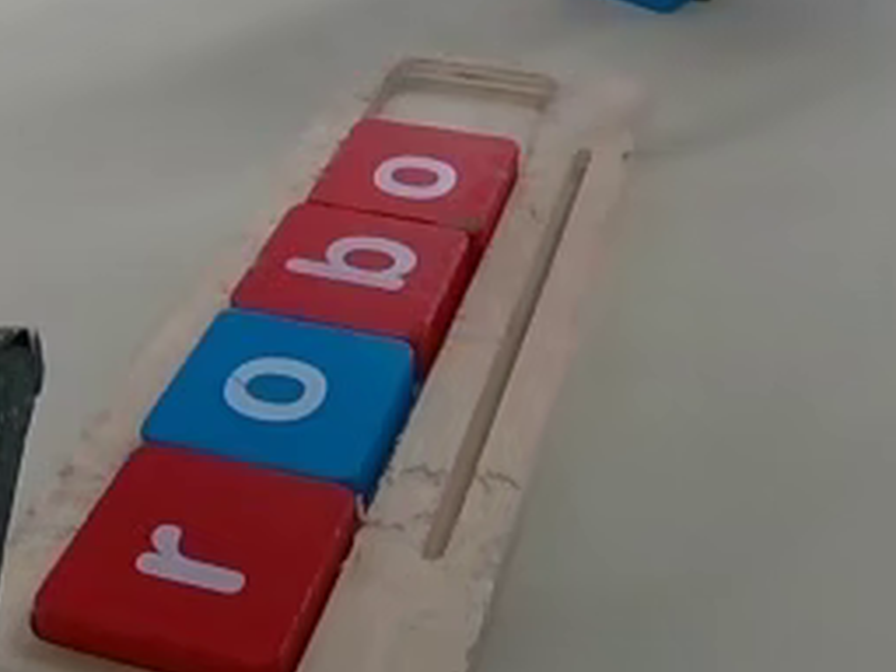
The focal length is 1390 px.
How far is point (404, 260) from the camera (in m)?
0.225
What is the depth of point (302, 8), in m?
0.333
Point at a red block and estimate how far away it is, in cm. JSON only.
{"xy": [194, 575], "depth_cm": 17.2}
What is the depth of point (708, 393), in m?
0.220
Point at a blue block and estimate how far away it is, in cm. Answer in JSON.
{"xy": [288, 397], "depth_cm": 19.7}
